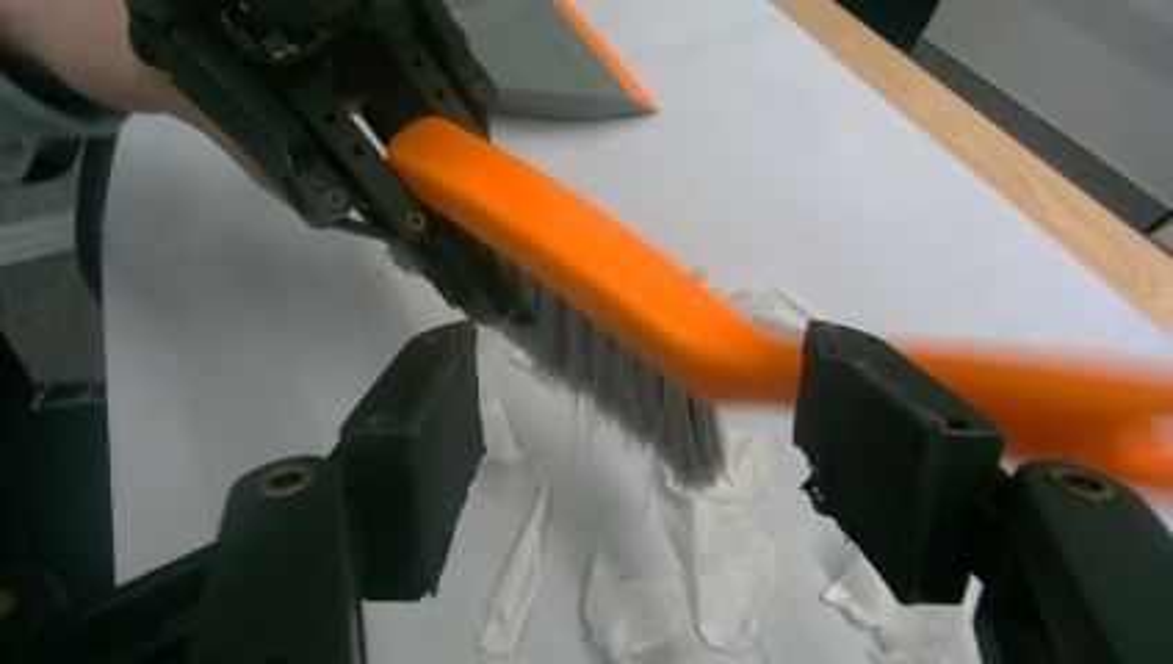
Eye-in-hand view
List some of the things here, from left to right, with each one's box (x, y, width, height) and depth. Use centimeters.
1. white paper scrap: [479, 484, 69, 172], 22.3 cm
2. white paper scrap: [479, 398, 44, 67], 25.3 cm
3. white paper scrap: [584, 551, 105, 107], 21.8 cm
4. white paper scrap: [667, 432, 105, 69], 25.7 cm
5. white paper scrap: [692, 498, 88, 155], 23.2 cm
6. white paper scrap: [694, 268, 133, 67], 31.1 cm
7. white paper scrap: [822, 553, 157, 111], 22.3 cm

